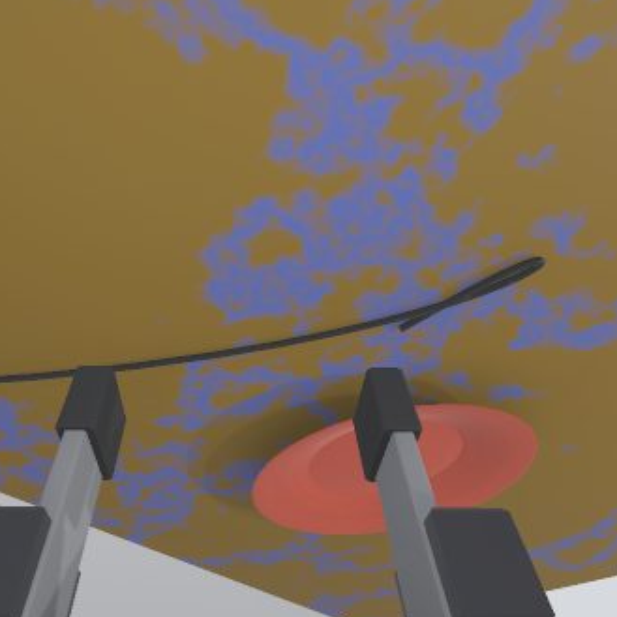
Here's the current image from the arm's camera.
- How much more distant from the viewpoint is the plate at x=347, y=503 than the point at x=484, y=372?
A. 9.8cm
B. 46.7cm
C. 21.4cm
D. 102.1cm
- A.
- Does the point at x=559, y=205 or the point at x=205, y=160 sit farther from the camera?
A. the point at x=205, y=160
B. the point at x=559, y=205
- B.
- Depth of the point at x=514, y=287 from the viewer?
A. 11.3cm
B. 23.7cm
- B.
